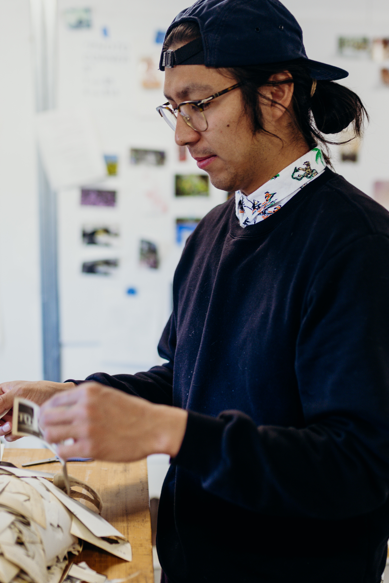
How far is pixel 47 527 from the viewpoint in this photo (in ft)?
2.76

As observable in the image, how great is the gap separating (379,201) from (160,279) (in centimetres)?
97

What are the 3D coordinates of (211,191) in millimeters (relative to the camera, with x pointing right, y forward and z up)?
(71, 2464, 401)

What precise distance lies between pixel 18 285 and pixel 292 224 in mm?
1698

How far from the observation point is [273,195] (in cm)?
100

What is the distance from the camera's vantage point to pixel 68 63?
233cm

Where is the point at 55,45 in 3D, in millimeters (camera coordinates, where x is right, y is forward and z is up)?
(-515, 2312, 920)

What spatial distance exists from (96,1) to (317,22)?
85 cm

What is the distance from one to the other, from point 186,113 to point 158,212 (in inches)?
56.9

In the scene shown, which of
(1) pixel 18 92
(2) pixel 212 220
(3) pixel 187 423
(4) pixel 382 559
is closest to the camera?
(3) pixel 187 423

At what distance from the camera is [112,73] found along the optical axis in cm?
235

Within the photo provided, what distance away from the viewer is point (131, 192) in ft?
7.97

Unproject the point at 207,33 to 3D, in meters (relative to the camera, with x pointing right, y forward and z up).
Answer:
(0.02, 0.93, 0.39)

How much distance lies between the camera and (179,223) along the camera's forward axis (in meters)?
2.46

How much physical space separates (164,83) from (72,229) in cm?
135

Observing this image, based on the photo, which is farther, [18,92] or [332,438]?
[18,92]

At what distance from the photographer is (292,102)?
1022 mm

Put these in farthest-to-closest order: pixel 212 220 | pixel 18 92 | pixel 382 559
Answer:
1. pixel 18 92
2. pixel 212 220
3. pixel 382 559

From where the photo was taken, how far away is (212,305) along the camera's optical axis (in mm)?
1022

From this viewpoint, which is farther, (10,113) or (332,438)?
(10,113)

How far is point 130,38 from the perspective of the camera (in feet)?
7.69

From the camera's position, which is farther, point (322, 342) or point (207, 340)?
point (207, 340)

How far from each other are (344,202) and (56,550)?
2.08 ft
